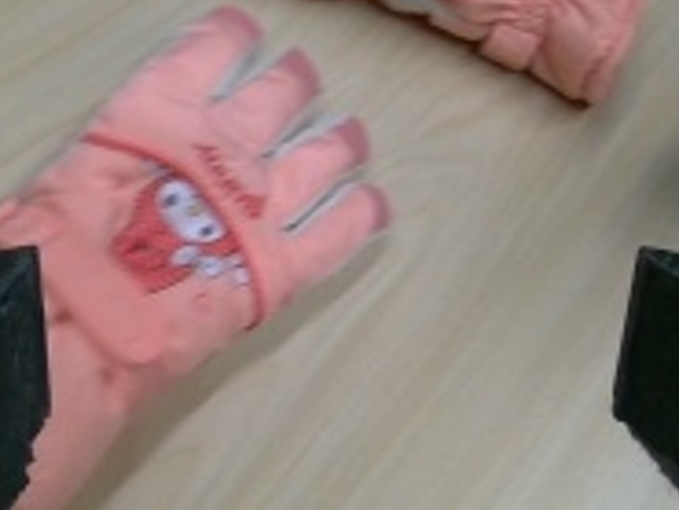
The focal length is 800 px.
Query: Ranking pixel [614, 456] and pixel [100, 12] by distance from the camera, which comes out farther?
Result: pixel [100, 12]
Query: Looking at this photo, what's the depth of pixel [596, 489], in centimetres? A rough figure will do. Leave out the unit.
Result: 29
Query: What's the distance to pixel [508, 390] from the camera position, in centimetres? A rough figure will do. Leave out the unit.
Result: 31
